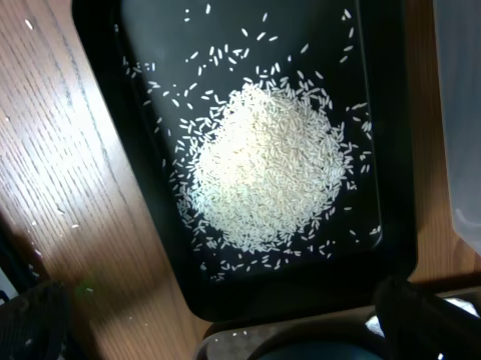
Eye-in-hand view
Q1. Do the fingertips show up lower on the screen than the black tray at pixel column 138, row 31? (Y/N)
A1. Y

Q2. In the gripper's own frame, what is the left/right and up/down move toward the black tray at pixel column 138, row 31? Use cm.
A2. 5.6 to the left and 6.6 up

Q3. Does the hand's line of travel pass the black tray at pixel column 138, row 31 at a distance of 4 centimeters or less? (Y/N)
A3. N

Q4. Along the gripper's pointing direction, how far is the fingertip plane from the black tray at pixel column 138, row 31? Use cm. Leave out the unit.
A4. 17.8

